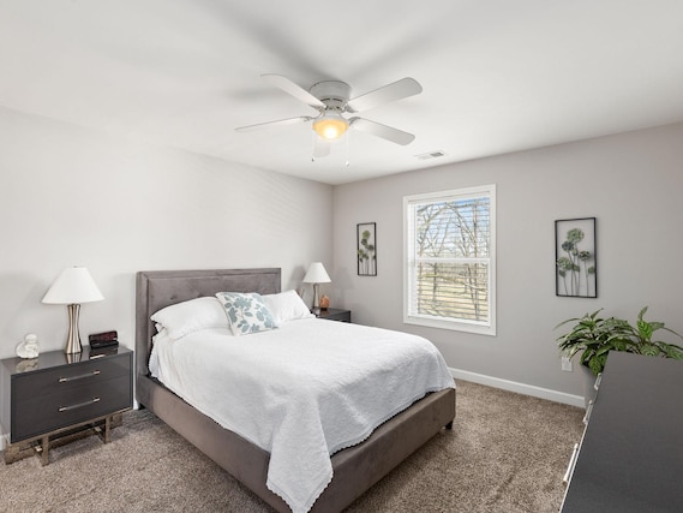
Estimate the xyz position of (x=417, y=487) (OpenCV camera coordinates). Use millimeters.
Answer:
(442, 1356, 2174)

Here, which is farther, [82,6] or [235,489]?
[235,489]

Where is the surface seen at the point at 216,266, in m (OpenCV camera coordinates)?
(-1.31, 0.10, 3.79)

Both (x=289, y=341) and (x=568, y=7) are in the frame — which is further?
(x=289, y=341)

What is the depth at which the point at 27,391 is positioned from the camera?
7.36 ft

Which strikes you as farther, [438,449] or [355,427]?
[438,449]

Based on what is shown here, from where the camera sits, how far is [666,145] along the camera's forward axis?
296 centimetres

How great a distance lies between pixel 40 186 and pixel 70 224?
0.33m

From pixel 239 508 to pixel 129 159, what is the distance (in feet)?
9.29

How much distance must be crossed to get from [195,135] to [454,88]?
210cm

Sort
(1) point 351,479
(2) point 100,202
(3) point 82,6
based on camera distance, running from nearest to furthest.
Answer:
(3) point 82,6 → (1) point 351,479 → (2) point 100,202

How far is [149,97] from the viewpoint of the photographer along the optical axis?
2380 mm

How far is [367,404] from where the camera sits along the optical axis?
2139mm

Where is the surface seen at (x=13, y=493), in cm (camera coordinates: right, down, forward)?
(-189, 136, 205)

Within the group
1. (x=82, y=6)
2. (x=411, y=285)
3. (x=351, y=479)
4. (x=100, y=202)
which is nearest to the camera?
(x=82, y=6)

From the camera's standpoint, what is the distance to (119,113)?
2.62m

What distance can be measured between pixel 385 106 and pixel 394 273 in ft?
7.92

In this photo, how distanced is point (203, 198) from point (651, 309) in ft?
13.4

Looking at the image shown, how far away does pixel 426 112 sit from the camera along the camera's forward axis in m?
2.67

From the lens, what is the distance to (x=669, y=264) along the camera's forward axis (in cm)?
296

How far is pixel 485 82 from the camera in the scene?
2232 mm

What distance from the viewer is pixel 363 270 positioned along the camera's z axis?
4.88 metres

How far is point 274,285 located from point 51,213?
2206mm
